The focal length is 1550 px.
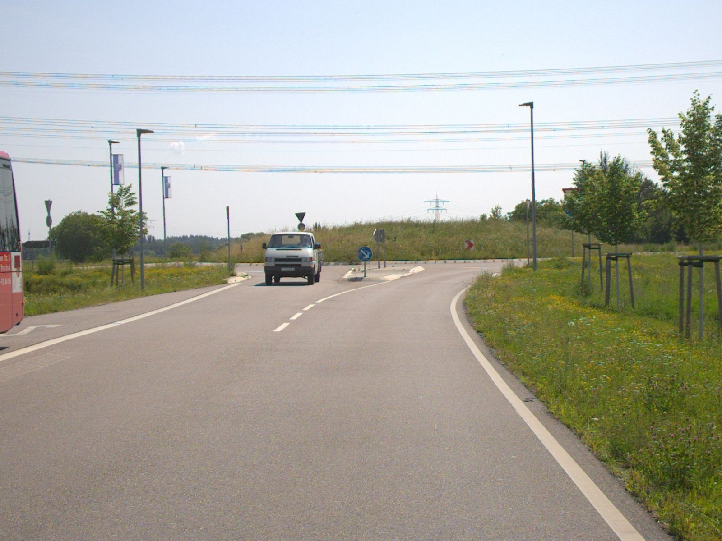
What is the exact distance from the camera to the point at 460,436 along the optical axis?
11930 millimetres

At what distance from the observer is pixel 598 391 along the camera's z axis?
48.2ft

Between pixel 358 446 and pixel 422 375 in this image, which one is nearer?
pixel 358 446

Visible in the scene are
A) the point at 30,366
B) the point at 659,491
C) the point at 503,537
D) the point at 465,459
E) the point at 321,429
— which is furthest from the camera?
the point at 30,366

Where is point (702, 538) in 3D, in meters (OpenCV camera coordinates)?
(1.73, 1.35, 7.80)

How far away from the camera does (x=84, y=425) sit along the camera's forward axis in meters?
12.7

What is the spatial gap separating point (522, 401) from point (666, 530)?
6669mm

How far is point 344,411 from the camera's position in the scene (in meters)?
13.8

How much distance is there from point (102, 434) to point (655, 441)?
14.0 feet

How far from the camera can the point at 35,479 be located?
9802 millimetres

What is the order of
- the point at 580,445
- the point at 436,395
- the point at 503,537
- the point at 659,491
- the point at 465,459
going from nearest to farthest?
1. the point at 503,537
2. the point at 659,491
3. the point at 465,459
4. the point at 580,445
5. the point at 436,395

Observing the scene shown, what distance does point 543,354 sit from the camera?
62.5 feet

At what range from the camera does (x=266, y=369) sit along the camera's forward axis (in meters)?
18.0

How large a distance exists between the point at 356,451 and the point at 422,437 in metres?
0.95

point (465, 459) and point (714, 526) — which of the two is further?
point (465, 459)

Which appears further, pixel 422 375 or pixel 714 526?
pixel 422 375

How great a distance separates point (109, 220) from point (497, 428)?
141 ft

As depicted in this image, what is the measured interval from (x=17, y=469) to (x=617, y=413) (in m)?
5.49

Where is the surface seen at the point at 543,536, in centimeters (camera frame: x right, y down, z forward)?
(94, 137, 796)

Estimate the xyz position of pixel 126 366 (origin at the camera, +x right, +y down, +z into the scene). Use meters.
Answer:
(-2.84, 1.15, 18.74)

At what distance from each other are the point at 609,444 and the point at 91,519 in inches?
174

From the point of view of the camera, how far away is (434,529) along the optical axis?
808 cm

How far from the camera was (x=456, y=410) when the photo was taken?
13988 millimetres
